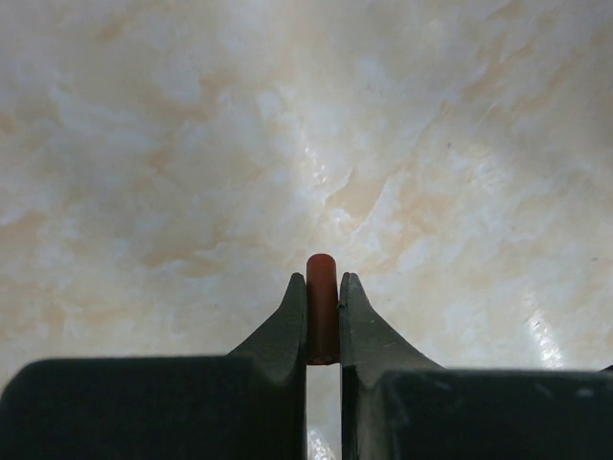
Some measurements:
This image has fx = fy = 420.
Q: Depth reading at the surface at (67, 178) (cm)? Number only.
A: 25.1
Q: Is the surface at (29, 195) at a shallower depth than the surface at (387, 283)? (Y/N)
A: Y.
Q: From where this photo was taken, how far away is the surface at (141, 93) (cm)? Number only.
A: 24.1
